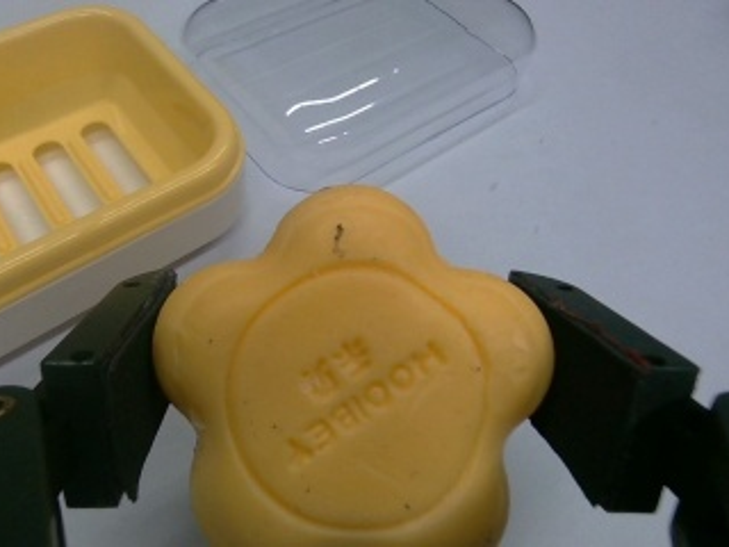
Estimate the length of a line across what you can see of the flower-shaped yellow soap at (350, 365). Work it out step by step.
True span ~ 5.8 cm
Opposite edges: (158, 365), (550, 365)
Span in the image = 550 - 158 = 392 px
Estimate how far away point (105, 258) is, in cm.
12.8
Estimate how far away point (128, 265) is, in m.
0.136
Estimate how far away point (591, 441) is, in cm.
7.2
